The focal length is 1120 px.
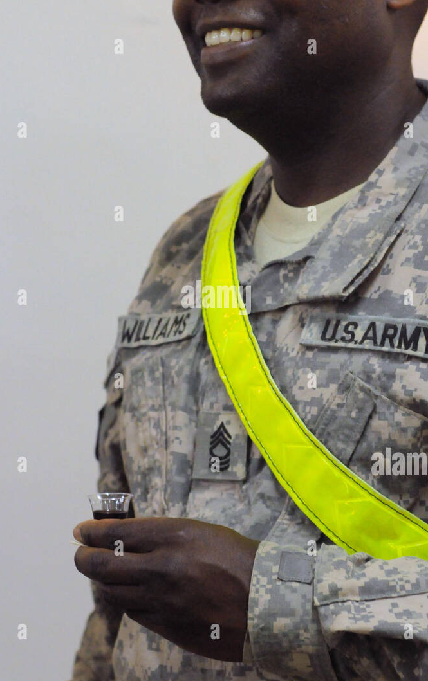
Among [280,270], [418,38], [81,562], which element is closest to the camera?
[81,562]

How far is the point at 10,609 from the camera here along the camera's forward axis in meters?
1.99

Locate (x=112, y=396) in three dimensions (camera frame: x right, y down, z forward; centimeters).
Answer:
(-13, 7, 140)

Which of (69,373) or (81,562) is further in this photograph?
(69,373)

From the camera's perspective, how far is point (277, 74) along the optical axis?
1194 millimetres

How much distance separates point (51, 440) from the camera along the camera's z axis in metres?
2.01

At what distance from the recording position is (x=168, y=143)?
80.1 inches

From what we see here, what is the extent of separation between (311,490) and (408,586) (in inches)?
5.5

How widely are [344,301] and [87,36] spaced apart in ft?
3.57

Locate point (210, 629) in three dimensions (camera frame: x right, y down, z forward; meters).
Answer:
(0.00, 0.27, 1.05)

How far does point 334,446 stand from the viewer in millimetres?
1112

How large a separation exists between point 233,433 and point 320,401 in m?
0.12

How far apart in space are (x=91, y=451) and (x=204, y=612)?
1.00m

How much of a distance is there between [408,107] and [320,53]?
14cm

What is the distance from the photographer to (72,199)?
6.68 feet

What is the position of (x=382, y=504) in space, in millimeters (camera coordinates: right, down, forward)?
(161, 157, 1075)

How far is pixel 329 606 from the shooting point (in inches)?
39.8

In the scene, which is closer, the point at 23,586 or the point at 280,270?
the point at 280,270

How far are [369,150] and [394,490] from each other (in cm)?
39

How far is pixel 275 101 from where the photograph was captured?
1211 mm

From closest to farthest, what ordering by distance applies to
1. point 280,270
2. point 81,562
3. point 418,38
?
point 81,562
point 280,270
point 418,38

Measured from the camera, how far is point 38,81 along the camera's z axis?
2.03m
